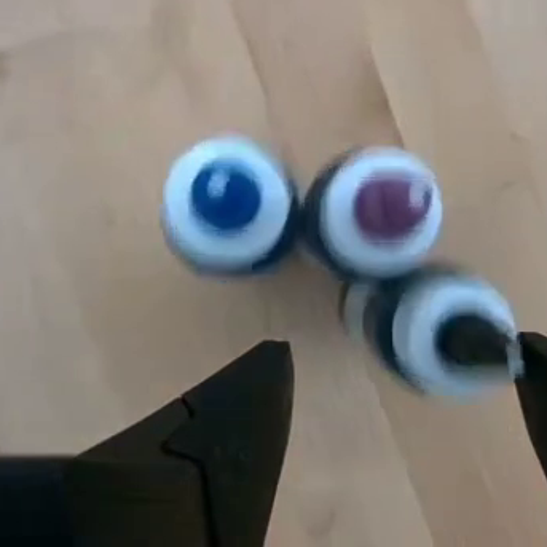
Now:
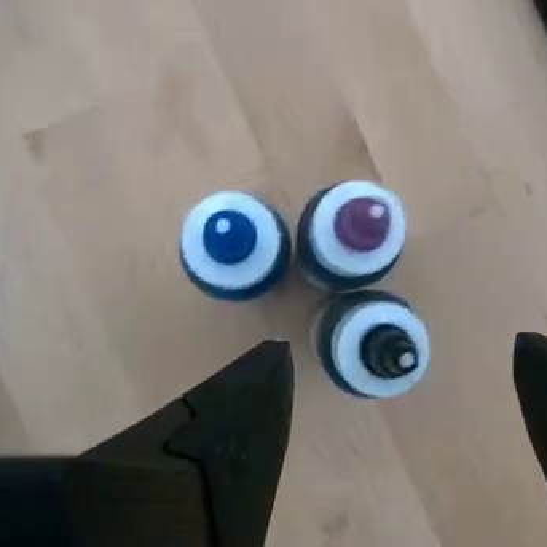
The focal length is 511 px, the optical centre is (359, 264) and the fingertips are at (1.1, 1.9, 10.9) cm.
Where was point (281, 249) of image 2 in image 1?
[288, 223]
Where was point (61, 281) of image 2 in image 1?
[24, 236]
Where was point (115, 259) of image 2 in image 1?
[87, 216]
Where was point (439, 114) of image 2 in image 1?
[473, 69]
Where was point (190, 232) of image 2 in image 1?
[175, 188]
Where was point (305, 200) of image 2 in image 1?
[316, 162]
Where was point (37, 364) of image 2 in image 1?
out of view
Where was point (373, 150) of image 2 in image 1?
[395, 107]
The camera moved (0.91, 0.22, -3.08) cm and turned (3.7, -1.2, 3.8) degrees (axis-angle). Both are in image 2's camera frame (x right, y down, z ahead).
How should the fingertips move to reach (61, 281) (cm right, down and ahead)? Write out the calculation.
Same point in image 1: (24, 236)
Lens distortion: small
Corrected for the turn = (24, 236) rotated by (-3.7, 1.2, -3.8) degrees = (39, 291)
Parallax in x = 39 − 61 = -22 px
Pixels from centre = 39 − 359 = -320 px
Depth = (focal length × move right − pixels from centre × move ahead) ÷ parallax = (511 × 0.91 − (-320) × (-3.08)) ÷ (-22) = (465.01 − 985.6) ÷ (-22) = -520.59 ÷ (-22) = 23.7 cm
Right of the camera ≈ -14.0 cm
Down from the camera ≈ 0.8 cm
From the fingertips = (right, down, depth) − fingertips = (-14.0, 0.8, 23.7) − (1.1, 1.9, 10.9) = (-15.1, -1.1, 12.8) cm
Would the fingertips close on that exact spot? no
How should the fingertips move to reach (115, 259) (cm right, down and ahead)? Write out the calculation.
Same point in image 1: (87, 216)
Lens distortion: small, but the parallax is too slight for a reliable depth
Estimated depth ≈ 23.3 cm
Right of the camera = (x − centre x) × depth ÷ focal length = (115 − 359) × 23.3 ÷ 511 = -11.1 cm
Down from the camera = (y − centre y) × depth ÷ focal length = (259 − 264) × 23.3 ÷ 511 = -0.2 cm
From the fingertips = (right, down, depth) − fingertips = (-11.1, -0.2, 23.3) − (1.1, 1.9, 10.9) = (-12.2, -2.1, 12.4) cm
Would the fingertips close on that exact spot? no
